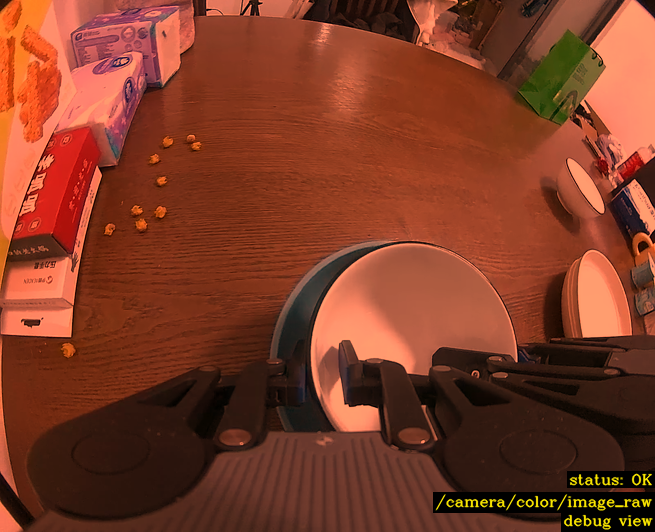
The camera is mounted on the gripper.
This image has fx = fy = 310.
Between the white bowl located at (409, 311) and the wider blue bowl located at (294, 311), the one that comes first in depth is the wider blue bowl.
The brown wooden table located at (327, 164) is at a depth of 303mm.
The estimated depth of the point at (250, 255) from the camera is 244mm.
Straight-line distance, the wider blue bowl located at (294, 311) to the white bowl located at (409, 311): 70mm.
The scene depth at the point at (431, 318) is 178mm.
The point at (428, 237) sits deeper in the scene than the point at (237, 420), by 234mm.
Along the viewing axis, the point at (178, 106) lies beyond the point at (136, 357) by 103mm.
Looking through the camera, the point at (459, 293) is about 168mm away.
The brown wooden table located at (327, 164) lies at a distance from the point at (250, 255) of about 131mm.
